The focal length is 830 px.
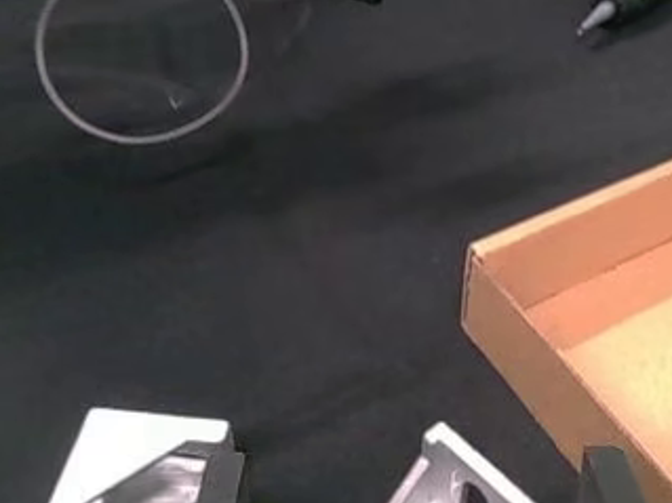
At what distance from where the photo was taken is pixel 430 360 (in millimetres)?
287

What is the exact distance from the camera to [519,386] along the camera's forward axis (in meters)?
0.272

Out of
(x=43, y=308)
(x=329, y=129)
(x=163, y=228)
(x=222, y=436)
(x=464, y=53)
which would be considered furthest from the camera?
(x=464, y=53)

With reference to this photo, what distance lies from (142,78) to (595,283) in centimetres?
23.0

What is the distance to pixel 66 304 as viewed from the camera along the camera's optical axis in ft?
1.000

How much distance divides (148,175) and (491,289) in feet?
0.534

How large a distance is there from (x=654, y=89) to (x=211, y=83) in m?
0.214

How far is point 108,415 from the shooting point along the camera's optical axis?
23.3 centimetres

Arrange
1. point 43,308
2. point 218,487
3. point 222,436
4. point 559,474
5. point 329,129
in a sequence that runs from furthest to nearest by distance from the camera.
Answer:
point 329,129 → point 43,308 → point 559,474 → point 222,436 → point 218,487

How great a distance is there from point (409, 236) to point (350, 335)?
5.3 centimetres

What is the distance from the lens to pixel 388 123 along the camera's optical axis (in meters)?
0.377

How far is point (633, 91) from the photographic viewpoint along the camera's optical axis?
1.291 ft

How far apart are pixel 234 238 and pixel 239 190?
2.8 centimetres

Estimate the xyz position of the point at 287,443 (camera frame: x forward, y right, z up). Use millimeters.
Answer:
(266, -15, -60)

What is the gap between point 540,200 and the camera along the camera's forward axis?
1.121 feet

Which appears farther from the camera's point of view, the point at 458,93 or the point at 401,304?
the point at 458,93

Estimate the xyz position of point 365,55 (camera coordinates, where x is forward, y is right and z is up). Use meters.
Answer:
(0.414, 0.015, 0.099)

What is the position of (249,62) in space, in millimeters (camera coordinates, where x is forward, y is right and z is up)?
(410, -43, 95)

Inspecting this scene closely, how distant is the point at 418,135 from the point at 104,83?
0.500 feet

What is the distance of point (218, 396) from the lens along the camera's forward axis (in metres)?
0.278

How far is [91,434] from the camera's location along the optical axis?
23.0 centimetres

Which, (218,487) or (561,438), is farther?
(561,438)

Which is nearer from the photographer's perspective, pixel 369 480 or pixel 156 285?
pixel 369 480
